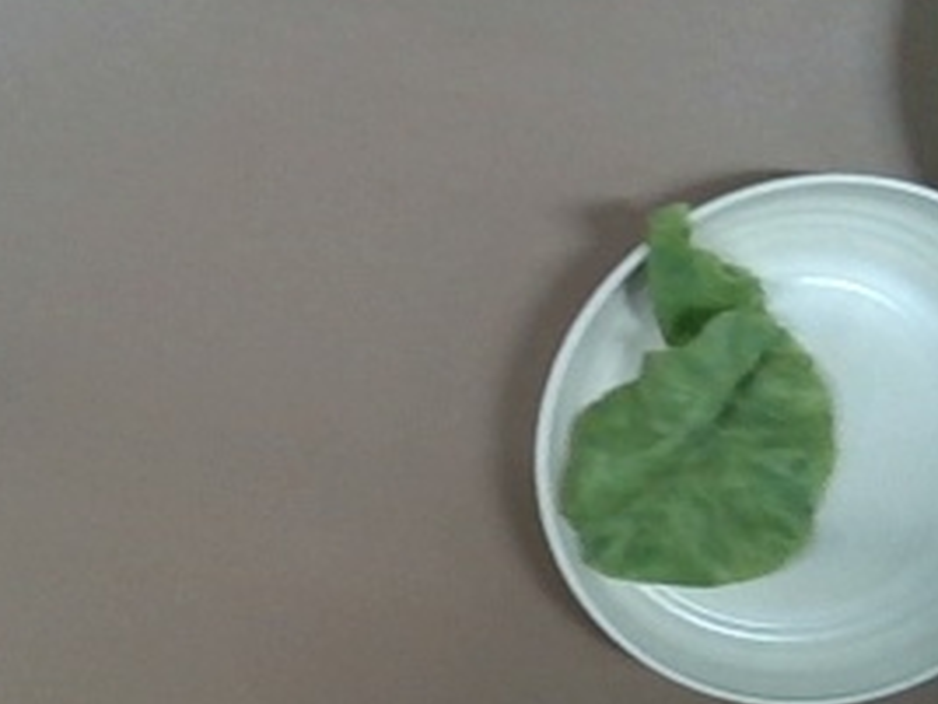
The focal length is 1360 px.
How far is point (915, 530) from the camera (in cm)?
50.4
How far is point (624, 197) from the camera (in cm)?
48.7
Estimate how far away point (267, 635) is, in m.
0.533
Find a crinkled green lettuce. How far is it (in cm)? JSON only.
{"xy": [698, 471], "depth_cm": 49.7}
